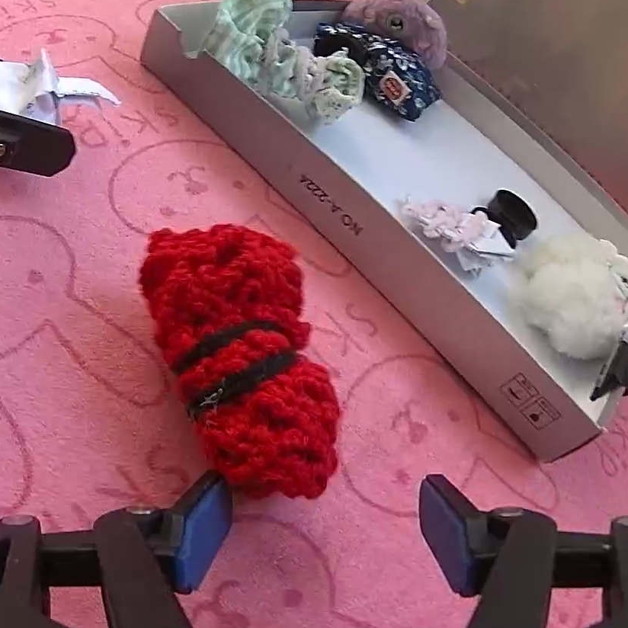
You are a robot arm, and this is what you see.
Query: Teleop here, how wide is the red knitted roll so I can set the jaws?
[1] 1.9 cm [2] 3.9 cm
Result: 2
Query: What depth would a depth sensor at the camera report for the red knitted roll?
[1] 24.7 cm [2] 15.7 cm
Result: 2
